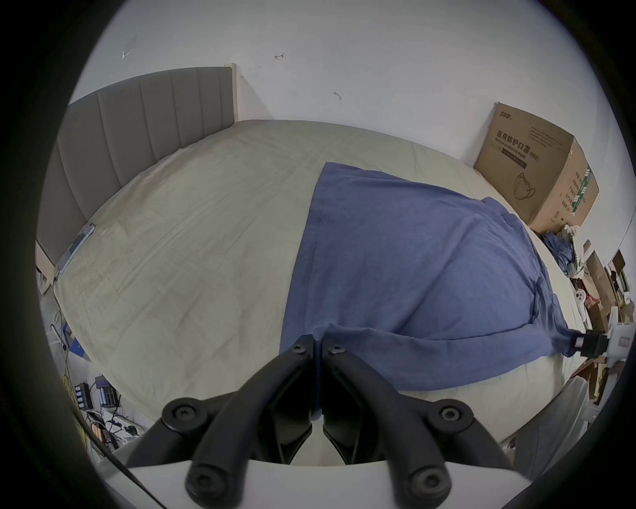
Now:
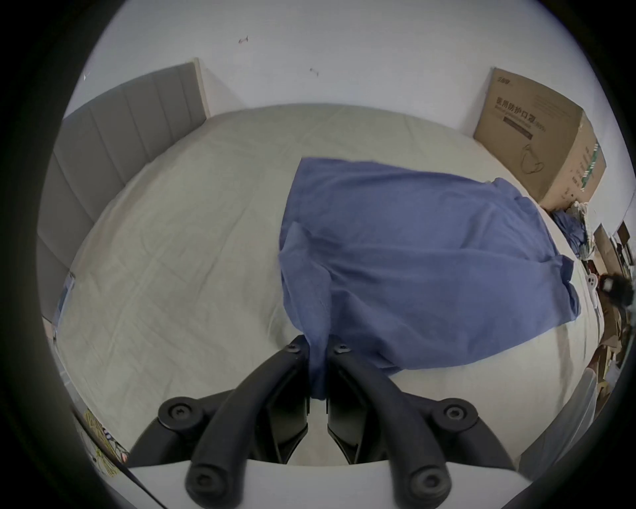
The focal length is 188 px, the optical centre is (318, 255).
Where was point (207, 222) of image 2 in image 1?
[248, 194]
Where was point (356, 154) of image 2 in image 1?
[368, 166]
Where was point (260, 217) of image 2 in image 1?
[293, 195]
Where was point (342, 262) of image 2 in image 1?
[356, 229]
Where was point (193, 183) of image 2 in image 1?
[231, 167]
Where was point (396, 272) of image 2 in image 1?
[395, 240]
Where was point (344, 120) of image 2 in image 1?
[360, 140]
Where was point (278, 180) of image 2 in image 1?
[307, 175]
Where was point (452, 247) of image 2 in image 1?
[440, 234]
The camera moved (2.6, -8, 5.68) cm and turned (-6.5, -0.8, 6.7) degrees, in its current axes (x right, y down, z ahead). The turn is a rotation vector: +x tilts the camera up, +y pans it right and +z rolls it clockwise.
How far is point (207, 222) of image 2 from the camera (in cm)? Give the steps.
In image 1: (248, 194)
Lens distortion: too large to triangulate
Estimated depth ~ 24.0 cm
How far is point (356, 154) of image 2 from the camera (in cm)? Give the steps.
In image 1: (368, 166)
Lens distortion: too large to triangulate
Estimated depth ~ 35.3 cm
